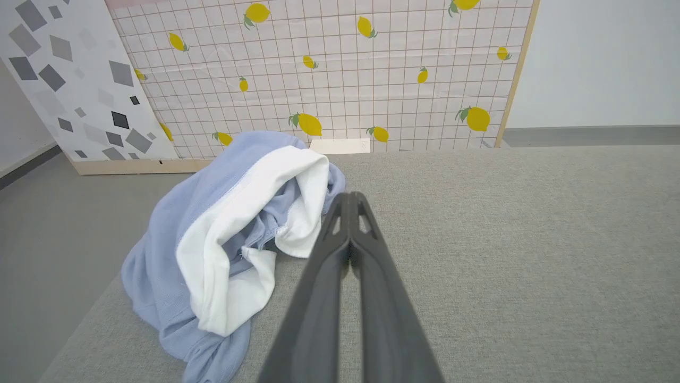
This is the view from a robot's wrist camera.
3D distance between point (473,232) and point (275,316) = 8.2 inches.
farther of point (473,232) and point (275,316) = Point (473,232).
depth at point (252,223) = 9.6 inches.
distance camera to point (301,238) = 10.0 inches.
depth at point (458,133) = 34.4 inches.
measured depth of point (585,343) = 7.0 inches.
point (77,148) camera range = 40.3 inches.
